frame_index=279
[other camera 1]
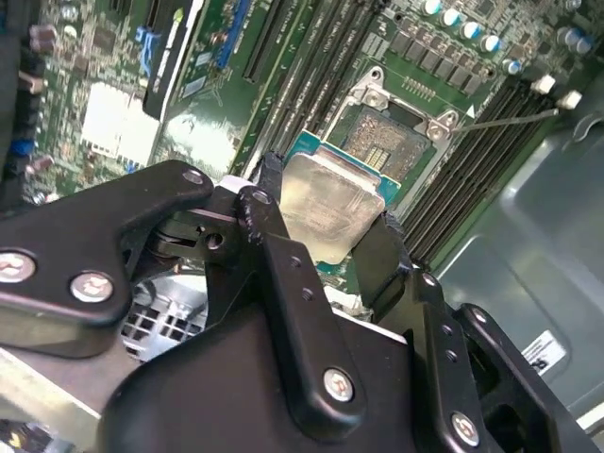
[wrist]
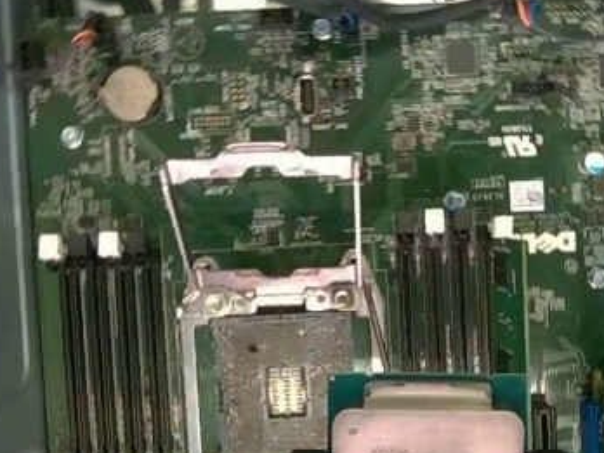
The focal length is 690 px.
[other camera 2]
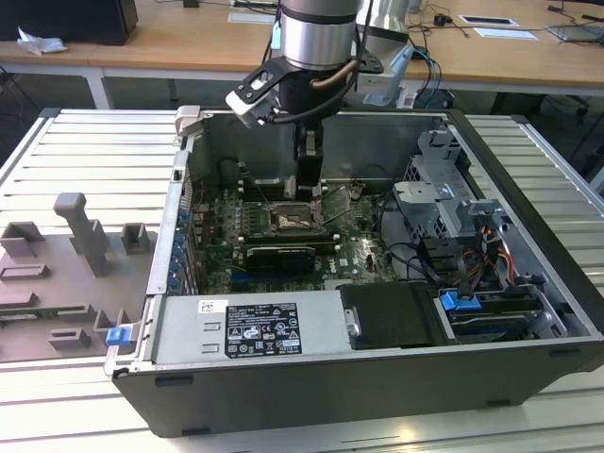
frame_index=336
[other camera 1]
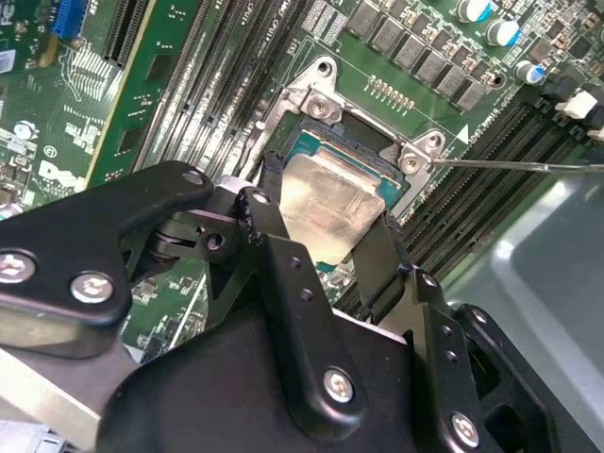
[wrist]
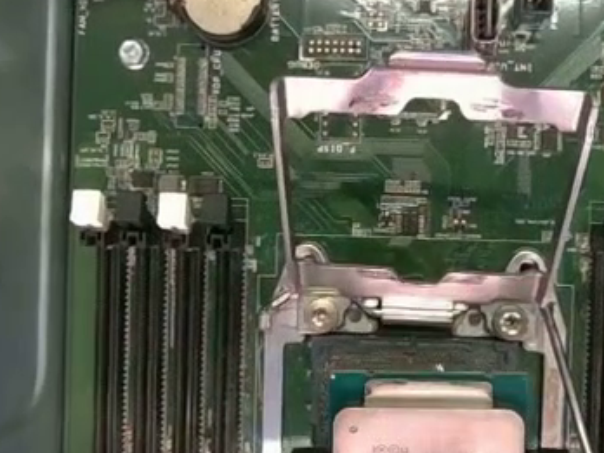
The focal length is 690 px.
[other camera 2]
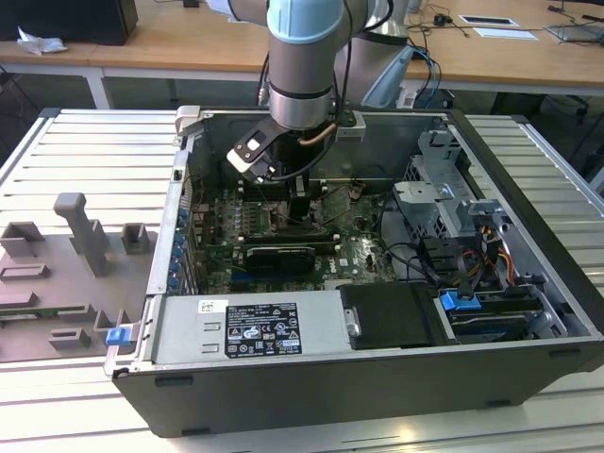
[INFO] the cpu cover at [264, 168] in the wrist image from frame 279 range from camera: 26 cm
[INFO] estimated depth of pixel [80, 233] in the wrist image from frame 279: 27 cm
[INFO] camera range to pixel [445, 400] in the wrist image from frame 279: 16 cm
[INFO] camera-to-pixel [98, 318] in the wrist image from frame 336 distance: 18 cm
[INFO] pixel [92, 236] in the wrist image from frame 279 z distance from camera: 26 cm
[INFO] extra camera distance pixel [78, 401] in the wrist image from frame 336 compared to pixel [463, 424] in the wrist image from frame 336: 3 cm
